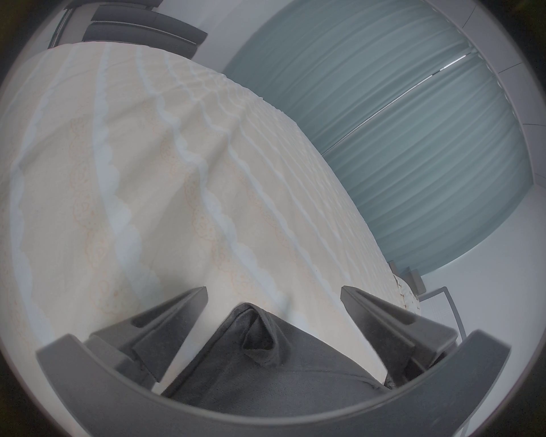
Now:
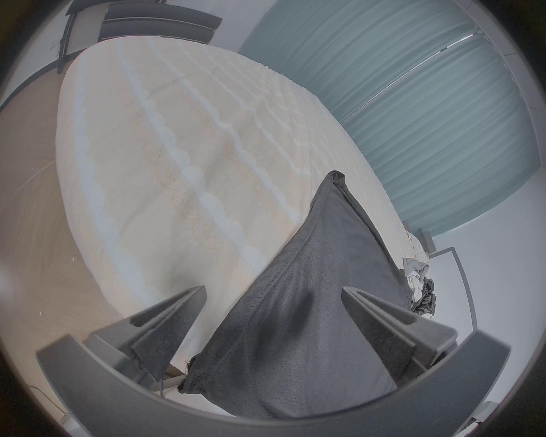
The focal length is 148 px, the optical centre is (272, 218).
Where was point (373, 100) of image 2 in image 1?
[361, 127]
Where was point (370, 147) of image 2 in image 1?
[356, 181]
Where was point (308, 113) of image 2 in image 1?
[261, 132]
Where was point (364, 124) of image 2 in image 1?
[350, 154]
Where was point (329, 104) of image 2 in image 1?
[311, 131]
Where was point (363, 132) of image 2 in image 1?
[348, 163]
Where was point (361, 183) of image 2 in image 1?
[345, 252]
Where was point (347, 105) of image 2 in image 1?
[332, 133]
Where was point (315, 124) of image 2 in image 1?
[268, 151]
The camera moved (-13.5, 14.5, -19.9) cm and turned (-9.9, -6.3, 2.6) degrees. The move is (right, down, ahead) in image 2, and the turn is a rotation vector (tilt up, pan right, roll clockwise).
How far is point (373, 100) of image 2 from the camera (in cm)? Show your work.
Match in image 1: (361, 127)
Lens distortion: too large to triangulate
Estimated depth ≈ 97.5 cm
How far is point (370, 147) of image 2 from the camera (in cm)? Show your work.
Match in image 1: (356, 181)
Lens distortion: too large to triangulate
Estimated depth ≈ 123.4 cm
